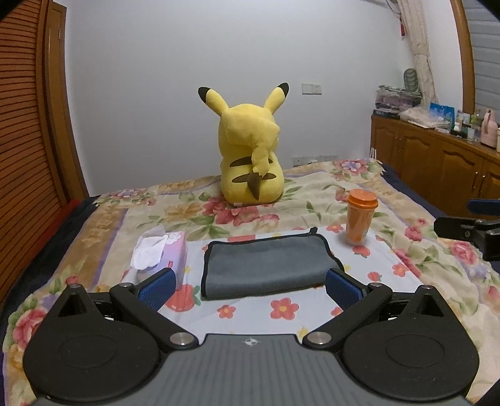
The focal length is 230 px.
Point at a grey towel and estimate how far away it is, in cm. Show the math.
Location: (287, 262)
Opposite edges: (203, 272), (332, 255)
Apparent size = sqrt((332 - 203)**2 + (272 - 255)**2) = 130 px
Real size ~ 30.4 cm
Distance from the camera = focal length * real size / apparent size = 230 * 30.4 / 130 = 53.8 cm
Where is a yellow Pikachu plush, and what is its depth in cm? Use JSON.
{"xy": [252, 178], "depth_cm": 76.5}
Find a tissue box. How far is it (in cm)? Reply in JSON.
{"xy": [174, 254], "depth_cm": 48.8}
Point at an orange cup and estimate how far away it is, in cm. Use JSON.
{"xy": [362, 202], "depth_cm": 51.1}
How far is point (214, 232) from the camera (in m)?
0.711
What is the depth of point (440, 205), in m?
1.171
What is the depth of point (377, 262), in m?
0.507
